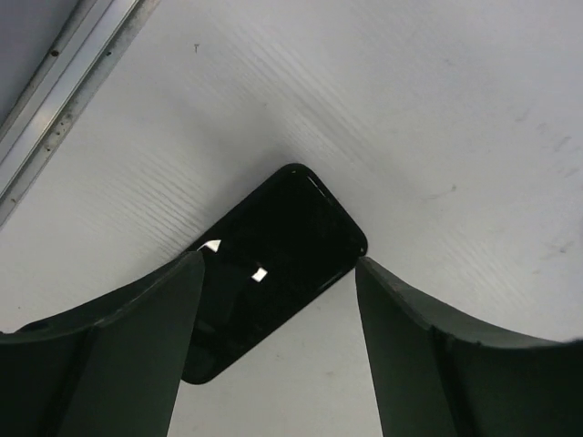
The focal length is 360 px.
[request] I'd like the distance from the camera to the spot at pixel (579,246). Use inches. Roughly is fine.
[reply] 10 in from the camera.
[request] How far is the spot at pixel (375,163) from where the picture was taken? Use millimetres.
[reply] The spot at pixel (375,163) sits about 221 mm away.
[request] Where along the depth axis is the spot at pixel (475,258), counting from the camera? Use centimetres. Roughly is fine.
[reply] Roughly 24 cm.
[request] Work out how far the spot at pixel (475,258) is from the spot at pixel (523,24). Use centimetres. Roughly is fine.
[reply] Close to 15 cm.
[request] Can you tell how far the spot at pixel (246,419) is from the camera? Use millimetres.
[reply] That's 266 mm.
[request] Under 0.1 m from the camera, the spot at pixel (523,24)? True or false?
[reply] false
